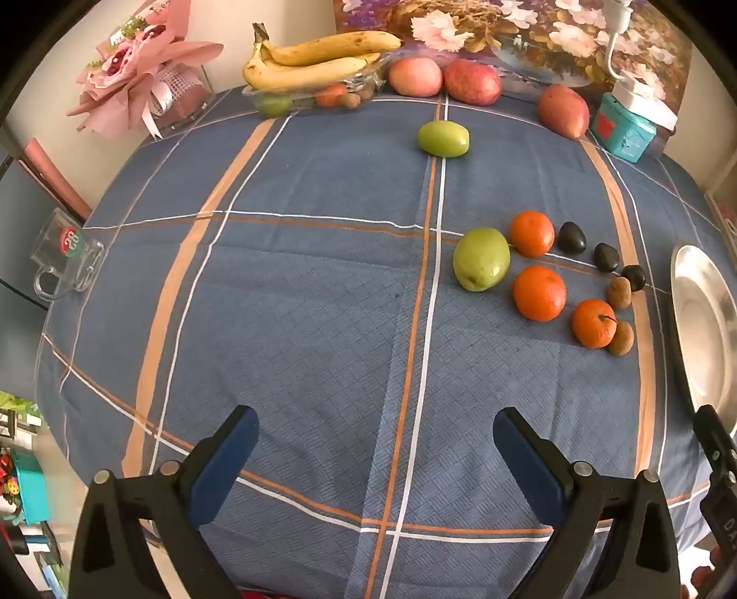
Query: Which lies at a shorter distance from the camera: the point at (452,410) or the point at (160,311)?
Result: The point at (452,410).
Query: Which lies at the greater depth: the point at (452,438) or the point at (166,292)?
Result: The point at (166,292).
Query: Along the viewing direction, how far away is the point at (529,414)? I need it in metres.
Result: Approx. 0.157 metres.
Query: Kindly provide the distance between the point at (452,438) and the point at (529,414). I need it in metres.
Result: Approx. 0.054 metres.
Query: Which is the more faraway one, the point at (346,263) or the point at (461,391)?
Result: The point at (346,263).
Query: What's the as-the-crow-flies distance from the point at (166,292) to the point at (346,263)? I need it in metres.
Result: Approx. 0.175 metres.
